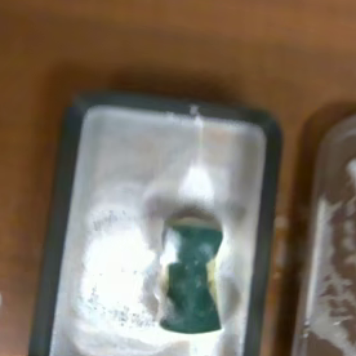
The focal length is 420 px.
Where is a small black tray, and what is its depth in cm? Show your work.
Location: (58, 266)
Edges: (45, 244), (269, 272)
Apparent size = √((269 − 45)² + (272 − 244)²) = 226 px
Actual size ≈ 19.7 cm
Distance = focal length × actual size ÷ apparent size = 420 × 19.7 ÷ 226 = 36.6 cm
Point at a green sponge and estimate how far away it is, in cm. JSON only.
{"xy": [194, 280], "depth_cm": 34.8}
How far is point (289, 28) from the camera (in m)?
0.40
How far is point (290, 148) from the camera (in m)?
0.39
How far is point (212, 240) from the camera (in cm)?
35.0
